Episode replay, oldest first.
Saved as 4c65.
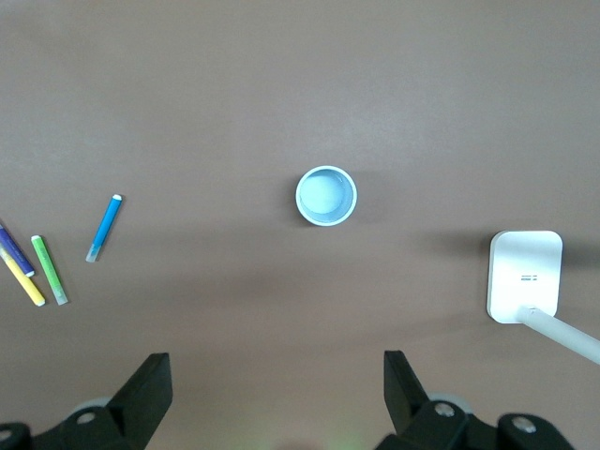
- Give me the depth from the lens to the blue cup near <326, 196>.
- 0.629 metres
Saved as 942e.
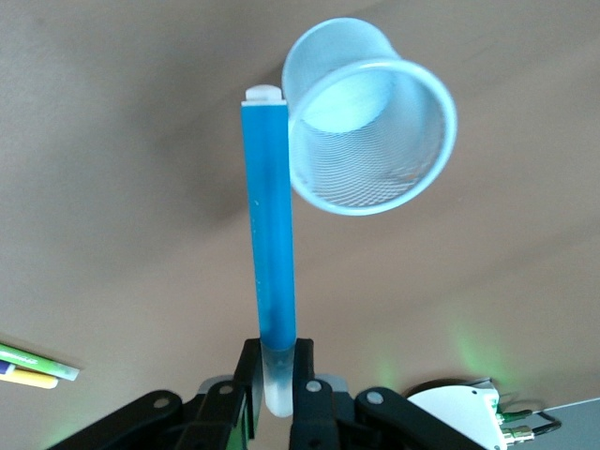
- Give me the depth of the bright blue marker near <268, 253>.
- 0.132 metres
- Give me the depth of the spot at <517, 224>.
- 0.361 metres
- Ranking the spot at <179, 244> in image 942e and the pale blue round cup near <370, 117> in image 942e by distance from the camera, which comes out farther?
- the spot at <179, 244> in image 942e
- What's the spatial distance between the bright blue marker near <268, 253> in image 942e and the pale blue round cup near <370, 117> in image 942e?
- 0.180 metres
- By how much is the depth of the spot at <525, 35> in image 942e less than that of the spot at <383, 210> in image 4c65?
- 0.392 metres
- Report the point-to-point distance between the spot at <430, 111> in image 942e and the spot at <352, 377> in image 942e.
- 0.463 metres
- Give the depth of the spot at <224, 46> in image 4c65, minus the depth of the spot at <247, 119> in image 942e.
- 0.484 metres
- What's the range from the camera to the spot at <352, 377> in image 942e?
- 0.555 metres
